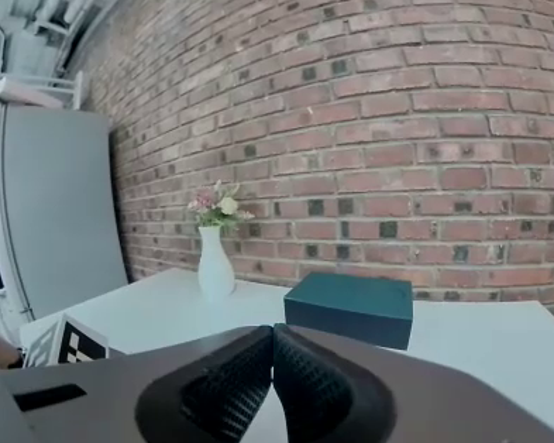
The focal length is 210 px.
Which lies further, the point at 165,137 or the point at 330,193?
the point at 165,137

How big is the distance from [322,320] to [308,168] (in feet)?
1.235

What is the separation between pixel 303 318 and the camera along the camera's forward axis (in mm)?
419

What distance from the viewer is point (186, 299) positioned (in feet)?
1.917

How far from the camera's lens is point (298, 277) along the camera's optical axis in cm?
63.0

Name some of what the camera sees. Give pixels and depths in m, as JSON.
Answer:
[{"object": "dark blue box", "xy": [348, 308], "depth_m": 0.373}]

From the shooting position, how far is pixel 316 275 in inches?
20.96

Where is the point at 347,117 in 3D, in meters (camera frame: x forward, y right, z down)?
(0.491, 0.179, -0.261)

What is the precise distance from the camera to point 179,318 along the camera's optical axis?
490mm

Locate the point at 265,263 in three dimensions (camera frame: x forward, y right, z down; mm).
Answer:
(671, -36, 133)

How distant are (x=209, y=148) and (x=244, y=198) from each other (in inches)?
8.72

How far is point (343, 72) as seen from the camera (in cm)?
47.0

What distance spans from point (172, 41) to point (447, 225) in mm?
1187

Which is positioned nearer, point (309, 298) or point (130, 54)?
point (309, 298)

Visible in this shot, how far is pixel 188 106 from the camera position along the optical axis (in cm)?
70.1

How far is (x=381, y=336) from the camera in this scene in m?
0.339

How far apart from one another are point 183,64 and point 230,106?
33.5 centimetres
